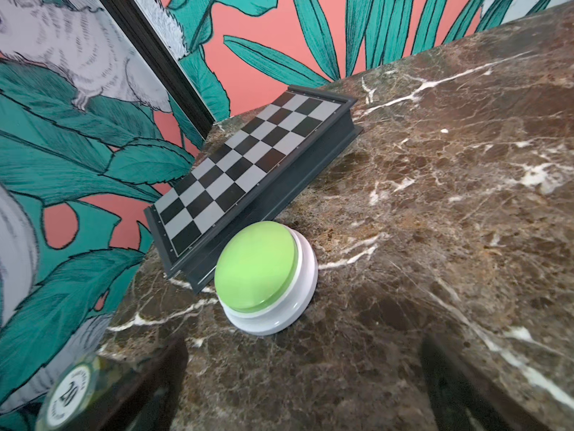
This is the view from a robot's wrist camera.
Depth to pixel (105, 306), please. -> ~315 mm
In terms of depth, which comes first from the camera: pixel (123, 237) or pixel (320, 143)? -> pixel (320, 143)
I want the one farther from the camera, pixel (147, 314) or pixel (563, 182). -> pixel (147, 314)
